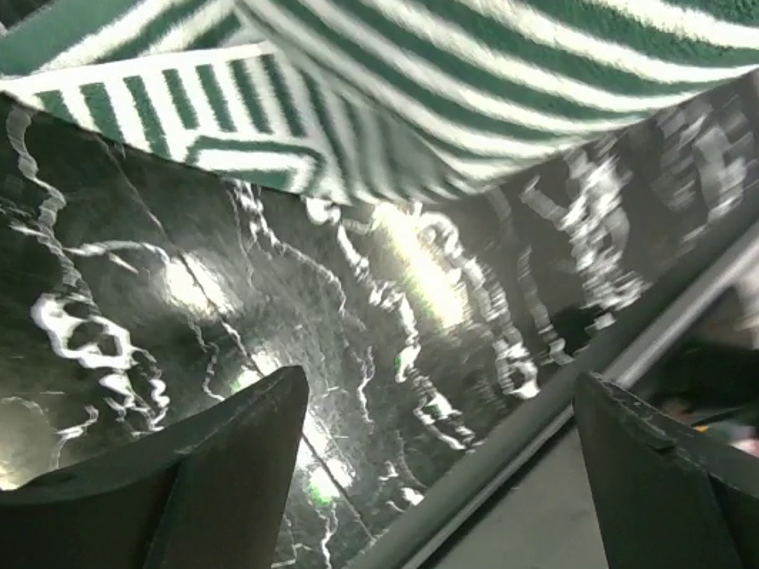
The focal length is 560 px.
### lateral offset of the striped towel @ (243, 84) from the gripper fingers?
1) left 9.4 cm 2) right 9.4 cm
1

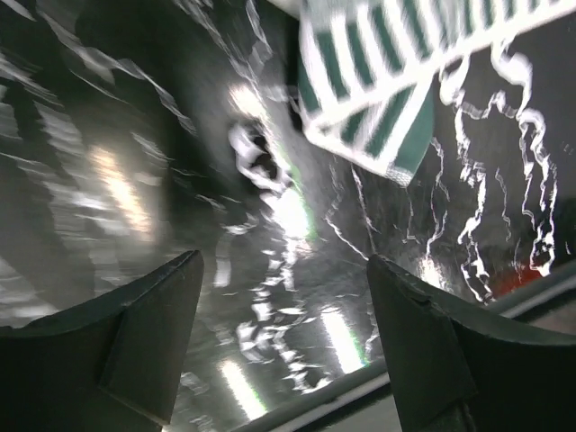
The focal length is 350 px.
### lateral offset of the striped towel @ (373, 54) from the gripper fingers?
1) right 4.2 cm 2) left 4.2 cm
1

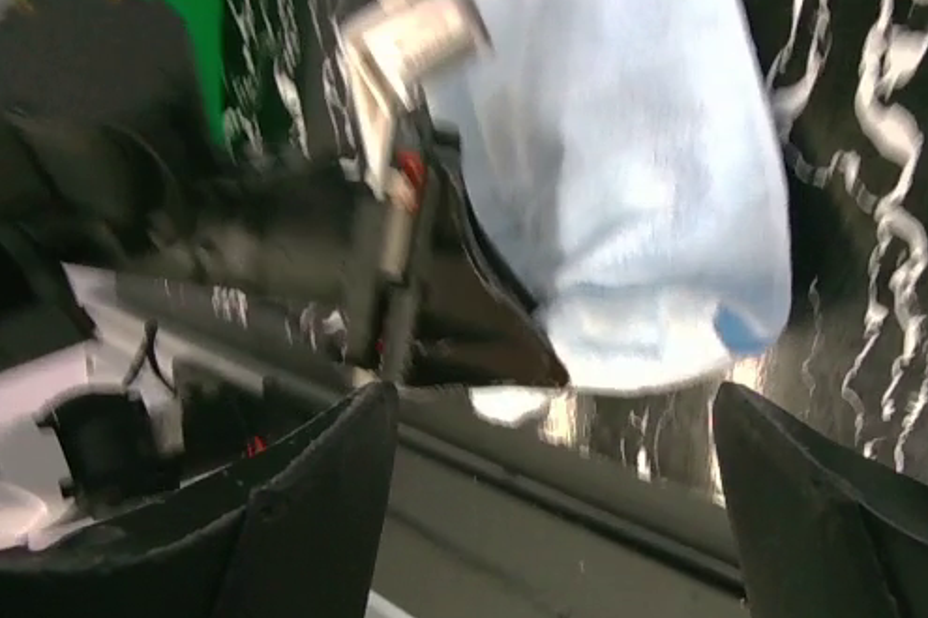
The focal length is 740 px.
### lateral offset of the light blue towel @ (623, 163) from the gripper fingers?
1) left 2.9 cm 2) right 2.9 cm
2

